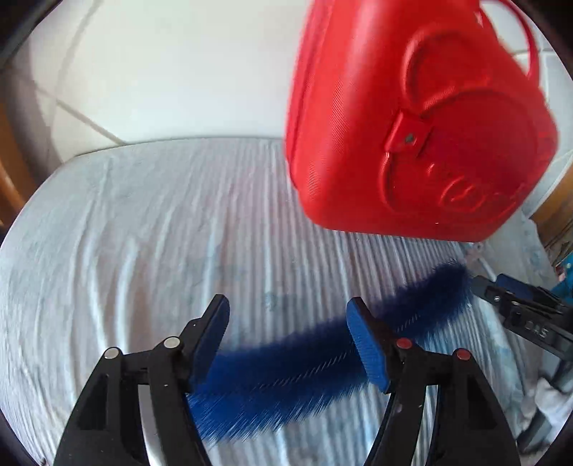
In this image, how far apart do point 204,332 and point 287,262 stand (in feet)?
0.350

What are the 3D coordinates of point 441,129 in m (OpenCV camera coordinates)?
(0.096, -0.069, 0.098)

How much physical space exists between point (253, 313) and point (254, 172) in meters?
0.152

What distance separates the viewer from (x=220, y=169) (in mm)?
229

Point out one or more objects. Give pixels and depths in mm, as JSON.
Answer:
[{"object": "rumpled pale striped cloth", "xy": [143, 222], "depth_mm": 174}]

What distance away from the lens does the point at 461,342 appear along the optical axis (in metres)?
0.155

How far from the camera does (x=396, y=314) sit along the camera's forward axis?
0.169 m

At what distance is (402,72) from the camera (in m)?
0.074

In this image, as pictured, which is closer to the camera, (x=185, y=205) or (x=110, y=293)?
(x=110, y=293)

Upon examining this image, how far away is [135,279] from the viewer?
0.144m

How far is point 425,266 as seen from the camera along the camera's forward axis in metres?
0.204

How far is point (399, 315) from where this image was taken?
0.168 m

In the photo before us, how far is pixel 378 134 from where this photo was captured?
0.347 ft

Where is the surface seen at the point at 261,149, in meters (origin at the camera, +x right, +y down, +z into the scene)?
(-0.031, -0.115, 0.258)

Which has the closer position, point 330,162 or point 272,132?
point 330,162

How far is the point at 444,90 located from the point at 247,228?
0.600ft

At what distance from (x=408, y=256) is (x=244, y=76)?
0.293 meters

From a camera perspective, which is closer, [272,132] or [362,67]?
[362,67]
